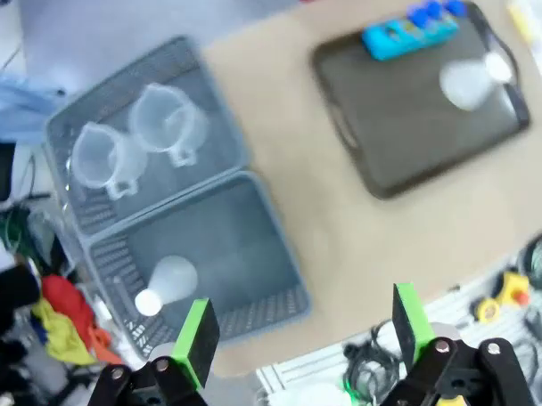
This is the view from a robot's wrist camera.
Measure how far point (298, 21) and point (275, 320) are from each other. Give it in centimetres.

~50.9 centimetres

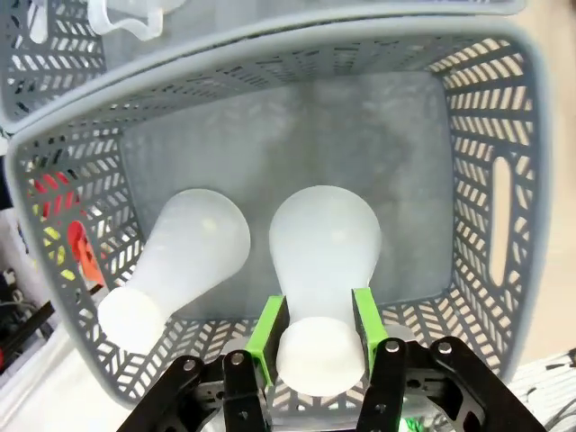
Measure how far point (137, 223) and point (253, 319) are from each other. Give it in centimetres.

~14.5 centimetres

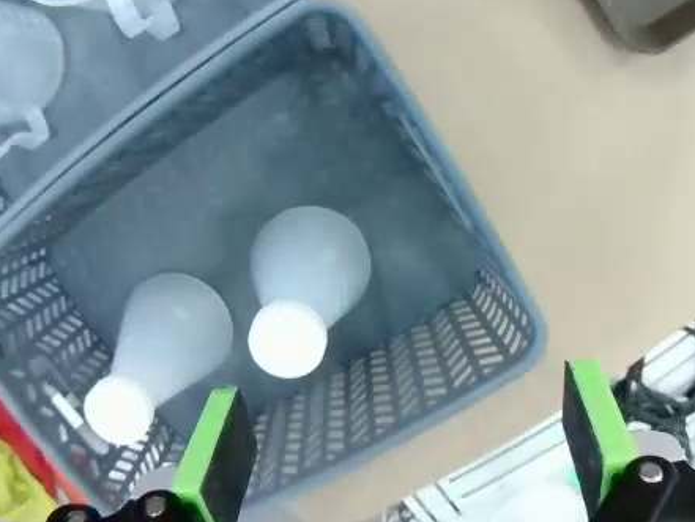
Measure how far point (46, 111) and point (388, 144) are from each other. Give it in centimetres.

~25.7 centimetres

